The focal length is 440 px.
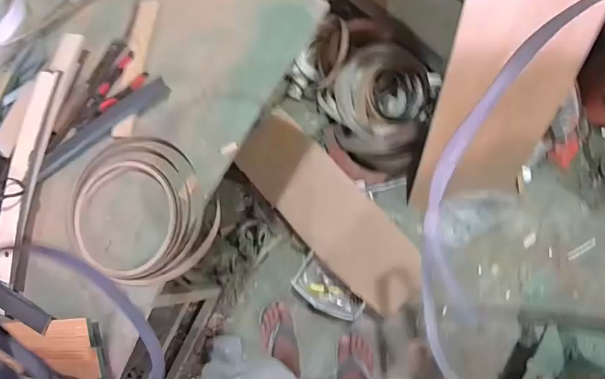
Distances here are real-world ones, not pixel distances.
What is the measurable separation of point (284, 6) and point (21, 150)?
0.565m

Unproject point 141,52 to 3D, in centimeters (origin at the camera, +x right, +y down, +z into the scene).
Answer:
(-31.0, -25.7, 77.5)

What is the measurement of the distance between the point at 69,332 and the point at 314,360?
0.832 meters

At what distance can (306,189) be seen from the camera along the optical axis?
125.8cm

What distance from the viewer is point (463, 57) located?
0.856m

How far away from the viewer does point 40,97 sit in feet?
2.325

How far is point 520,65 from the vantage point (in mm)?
450

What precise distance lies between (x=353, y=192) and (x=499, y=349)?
2.357ft

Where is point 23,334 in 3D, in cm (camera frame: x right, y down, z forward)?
(-44.9, 22.7, 57.3)

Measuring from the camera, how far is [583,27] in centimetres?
74.3

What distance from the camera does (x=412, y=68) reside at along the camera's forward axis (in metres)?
1.322

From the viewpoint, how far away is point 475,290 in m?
1.331

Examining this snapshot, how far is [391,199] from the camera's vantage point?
1386 mm

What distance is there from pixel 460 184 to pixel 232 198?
0.728 metres

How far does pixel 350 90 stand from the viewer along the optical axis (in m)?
1.291

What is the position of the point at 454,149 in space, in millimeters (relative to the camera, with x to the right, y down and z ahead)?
(213, -57, 594)
